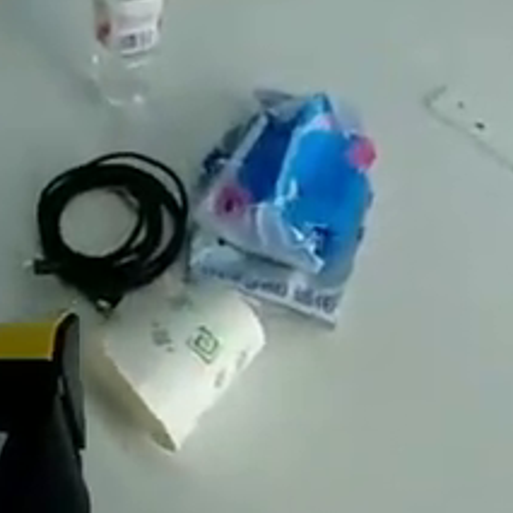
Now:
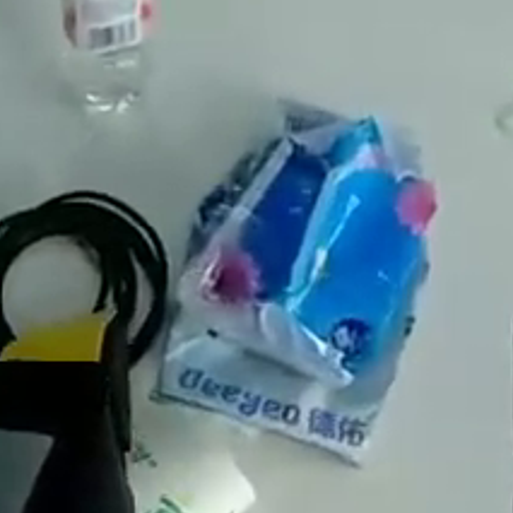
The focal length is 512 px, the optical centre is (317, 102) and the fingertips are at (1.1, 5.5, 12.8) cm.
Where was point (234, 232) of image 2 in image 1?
[231, 176]
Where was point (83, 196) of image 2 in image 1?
[118, 157]
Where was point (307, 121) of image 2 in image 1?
[276, 101]
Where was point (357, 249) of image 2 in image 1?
[319, 182]
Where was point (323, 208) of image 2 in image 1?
[292, 154]
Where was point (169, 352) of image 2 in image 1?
[191, 259]
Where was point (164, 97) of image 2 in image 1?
[169, 90]
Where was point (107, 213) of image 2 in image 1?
[136, 170]
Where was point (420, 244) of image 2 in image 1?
[365, 180]
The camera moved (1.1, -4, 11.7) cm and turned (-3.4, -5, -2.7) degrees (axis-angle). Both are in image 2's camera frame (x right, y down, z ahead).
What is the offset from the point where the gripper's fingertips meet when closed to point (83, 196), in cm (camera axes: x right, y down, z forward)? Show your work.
In image 1: (118, 157)
Lens distortion: significant, but it mostly cancels in the depth
Corrected for the turn = (118, 157) rotated by (3.4, 5, 2.7) degrees = (167, 117)
Shift in x = 167 − 83 = 84 px
Pixels from centre = 167 − 317 = -150 px
Depth = (focal length × move right − pixels from centre × move ahead) / shift = (512 × 1.1 − (-150) × 11.7) / 84 = (563.2 − (-1755)) / 84 = 2318.2 / 84 = 27.6 cm
Right of the camera ≈ -13.8 cm
Down from the camera ≈ 5.5 cm
From the fingertips = (right, down, depth) − fingertips = (-13.8, 5.5, 27.6) − (1.1, 5.5, 12.8) = (-14.9, 0.0, 14.8) cm
If I closed now, would that point be between the fingertips? no
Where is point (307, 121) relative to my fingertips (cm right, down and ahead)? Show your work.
In image 1: (276, 101)
Lens distortion: small
Corrected for the turn = (276, 101) rotated by (3.4, 5, 2.7) degrees = (322, 70)
Shift in y = 70 − 121 = -51 px
Pixels from centre = 70 − 102 = -32 px
Depth = (focal length × move down − pixels from centre × move ahead) / shift = (512 × (-4) − (-32) × 11.7) / (-51) = (-2048 − (-374.4)) / (-51) = -1673.6 / (-51) = 32.8 cm
Right of the camera = (x − centre x) × depth / focal length = (307 − 317) × 32.8 / 512 = -0.6 cm
Down from the camera = (y − centre y) × depth / focal length = (121 − 102) × 32.8 / 512 = 1.2 cm
From the fingertips = (right, down, depth) − fingertips = (-0.6, 1.2, 32.8) − (1.1, 5.5, 12.8) = (-1.7, -4.3, 20.0) cm
If I closed now, would that point be between the fingertips? no
